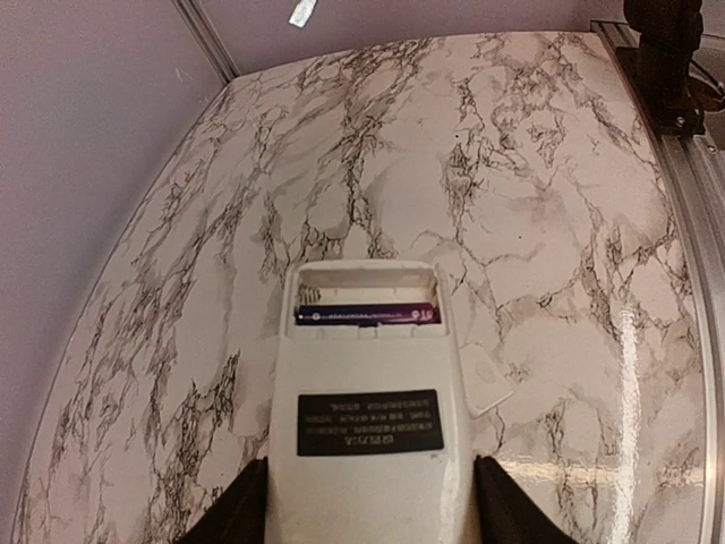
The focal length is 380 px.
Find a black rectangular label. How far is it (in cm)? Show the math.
Pixel: (356, 424)
Edges: (298, 426), (440, 420)
Size in pixels = √((440 − 298)² + (426 − 420)²) = 142 px
Actual size ≈ 3.6 cm
Depth = focal length × actual size / size in pixels = 380 × 3.6 / 142 = 9.6 cm
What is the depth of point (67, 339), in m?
0.437
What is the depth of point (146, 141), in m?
0.569
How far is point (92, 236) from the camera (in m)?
0.490
